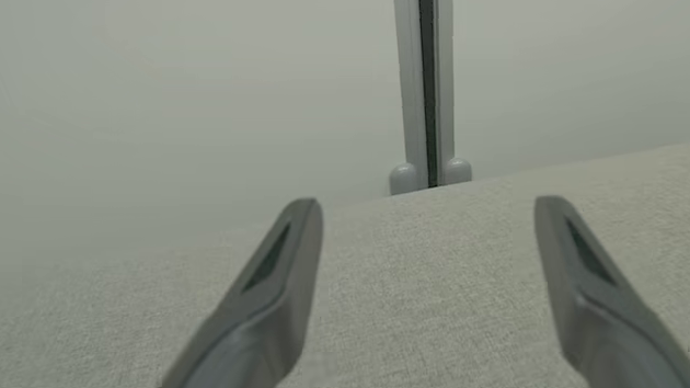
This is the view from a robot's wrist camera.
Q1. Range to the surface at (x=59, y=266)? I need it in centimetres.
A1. 38.1 centimetres.

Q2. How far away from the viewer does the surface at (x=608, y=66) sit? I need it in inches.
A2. 26.8 inches.

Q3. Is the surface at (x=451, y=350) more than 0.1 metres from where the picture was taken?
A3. Yes.

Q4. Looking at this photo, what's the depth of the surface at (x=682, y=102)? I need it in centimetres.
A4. 72.2 centimetres.

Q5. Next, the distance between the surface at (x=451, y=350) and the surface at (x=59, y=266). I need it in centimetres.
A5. 27.1 centimetres.

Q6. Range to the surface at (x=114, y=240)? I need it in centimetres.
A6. 70.6 centimetres.

